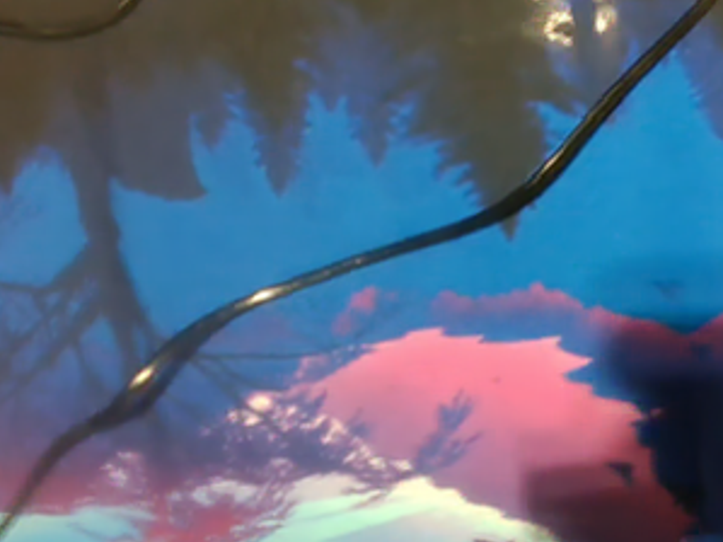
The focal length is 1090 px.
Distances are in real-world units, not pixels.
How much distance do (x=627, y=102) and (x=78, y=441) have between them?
10.06 inches

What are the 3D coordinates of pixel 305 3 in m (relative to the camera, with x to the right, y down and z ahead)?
(-0.020, -0.100, 0.422)

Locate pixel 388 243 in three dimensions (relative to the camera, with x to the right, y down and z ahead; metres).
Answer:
(0.010, -0.011, 0.427)

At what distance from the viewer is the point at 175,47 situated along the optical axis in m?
0.433

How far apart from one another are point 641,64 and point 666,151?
0.110 ft

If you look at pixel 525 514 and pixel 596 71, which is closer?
pixel 596 71

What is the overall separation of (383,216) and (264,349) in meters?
0.071

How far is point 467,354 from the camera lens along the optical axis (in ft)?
1.398

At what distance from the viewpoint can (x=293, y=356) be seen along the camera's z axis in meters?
0.440

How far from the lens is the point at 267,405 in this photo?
44.5 centimetres

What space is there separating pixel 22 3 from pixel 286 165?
0.114 metres

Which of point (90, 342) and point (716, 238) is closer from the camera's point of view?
point (716, 238)

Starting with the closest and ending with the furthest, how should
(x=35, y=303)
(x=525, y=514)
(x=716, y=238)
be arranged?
(x=716, y=238) → (x=525, y=514) → (x=35, y=303)

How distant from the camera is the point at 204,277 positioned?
1.452 feet

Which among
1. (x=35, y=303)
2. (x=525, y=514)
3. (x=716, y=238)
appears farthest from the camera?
(x=35, y=303)

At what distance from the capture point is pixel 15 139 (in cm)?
45.0

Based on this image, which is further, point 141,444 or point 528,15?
point 141,444

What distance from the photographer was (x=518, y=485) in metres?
0.429

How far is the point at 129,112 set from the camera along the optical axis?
1.444ft

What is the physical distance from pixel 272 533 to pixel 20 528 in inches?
4.05

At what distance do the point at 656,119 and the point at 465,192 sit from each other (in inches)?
3.05

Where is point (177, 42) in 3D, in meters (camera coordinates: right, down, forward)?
(-0.068, -0.086, 0.433)

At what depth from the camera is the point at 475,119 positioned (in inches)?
16.31
